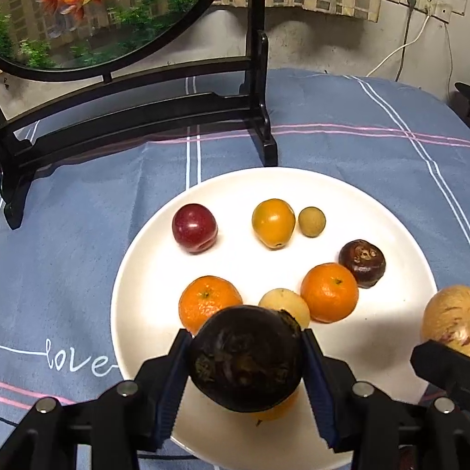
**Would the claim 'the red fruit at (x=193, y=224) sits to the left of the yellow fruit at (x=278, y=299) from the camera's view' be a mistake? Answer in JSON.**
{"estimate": "no"}

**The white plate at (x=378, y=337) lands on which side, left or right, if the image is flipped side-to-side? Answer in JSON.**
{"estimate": "left"}

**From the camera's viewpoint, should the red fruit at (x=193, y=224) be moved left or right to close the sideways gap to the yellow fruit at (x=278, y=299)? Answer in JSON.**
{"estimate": "right"}

